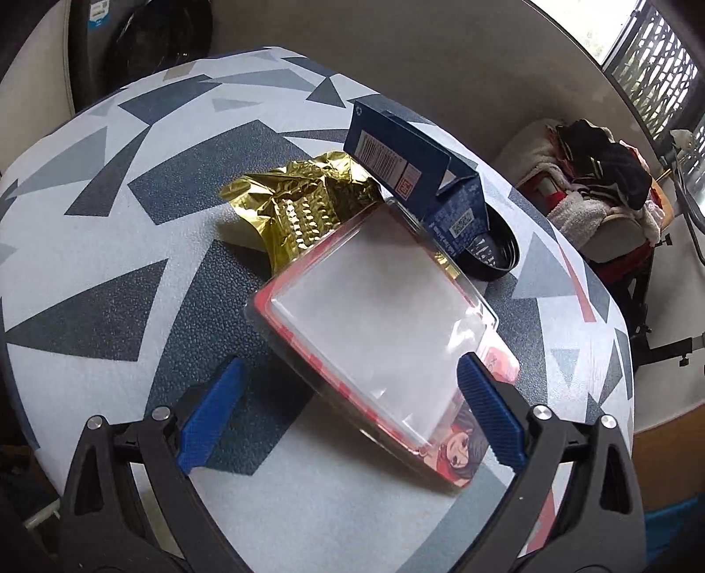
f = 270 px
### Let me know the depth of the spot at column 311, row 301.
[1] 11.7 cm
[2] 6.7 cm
[1]

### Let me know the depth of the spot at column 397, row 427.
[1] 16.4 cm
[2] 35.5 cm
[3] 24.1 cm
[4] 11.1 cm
[4]

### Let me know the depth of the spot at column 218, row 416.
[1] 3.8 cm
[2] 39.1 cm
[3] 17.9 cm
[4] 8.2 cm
[4]

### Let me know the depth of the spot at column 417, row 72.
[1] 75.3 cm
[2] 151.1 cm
[1]

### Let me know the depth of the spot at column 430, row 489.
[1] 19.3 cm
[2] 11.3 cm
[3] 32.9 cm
[2]

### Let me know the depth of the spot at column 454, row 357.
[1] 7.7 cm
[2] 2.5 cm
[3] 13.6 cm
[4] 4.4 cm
[3]

